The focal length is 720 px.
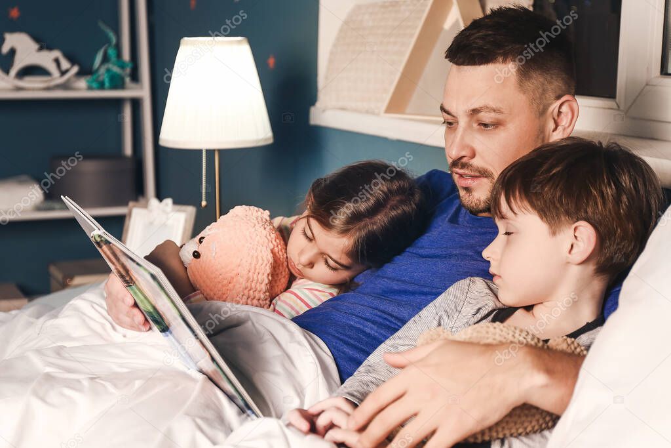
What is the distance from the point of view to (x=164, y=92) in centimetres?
302

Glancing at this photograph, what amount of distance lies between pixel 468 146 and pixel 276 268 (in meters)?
0.48

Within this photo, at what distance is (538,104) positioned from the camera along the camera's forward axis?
1.32 metres

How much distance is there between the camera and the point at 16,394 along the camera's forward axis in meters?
1.01

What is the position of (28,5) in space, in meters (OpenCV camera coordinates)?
(-1.23, -0.87, 2.90)

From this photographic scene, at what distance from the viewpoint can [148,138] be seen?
2.81m

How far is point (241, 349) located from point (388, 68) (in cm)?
129

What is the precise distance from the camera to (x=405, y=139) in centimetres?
204

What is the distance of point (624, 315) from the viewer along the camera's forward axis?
0.82m

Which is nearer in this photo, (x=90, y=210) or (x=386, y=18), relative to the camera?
(x=386, y=18)

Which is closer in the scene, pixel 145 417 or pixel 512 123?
pixel 145 417

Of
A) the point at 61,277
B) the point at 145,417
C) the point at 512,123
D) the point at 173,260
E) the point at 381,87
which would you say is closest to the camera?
the point at 145,417

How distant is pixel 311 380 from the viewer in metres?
1.13

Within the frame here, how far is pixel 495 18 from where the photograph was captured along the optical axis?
139cm

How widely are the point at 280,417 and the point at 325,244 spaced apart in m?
0.46

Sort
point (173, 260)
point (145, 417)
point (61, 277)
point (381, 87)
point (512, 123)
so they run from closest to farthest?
point (145, 417), point (512, 123), point (173, 260), point (381, 87), point (61, 277)

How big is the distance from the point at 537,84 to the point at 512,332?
0.57 m

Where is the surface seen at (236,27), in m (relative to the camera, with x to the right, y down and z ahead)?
(-0.41, -0.81, 3.00)

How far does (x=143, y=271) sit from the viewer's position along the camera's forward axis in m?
0.88

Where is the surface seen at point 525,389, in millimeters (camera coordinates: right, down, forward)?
(218, 190, 828)

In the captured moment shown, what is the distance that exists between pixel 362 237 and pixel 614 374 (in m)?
0.74

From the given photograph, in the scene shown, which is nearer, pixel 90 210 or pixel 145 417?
pixel 145 417

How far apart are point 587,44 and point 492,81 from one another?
52 centimetres
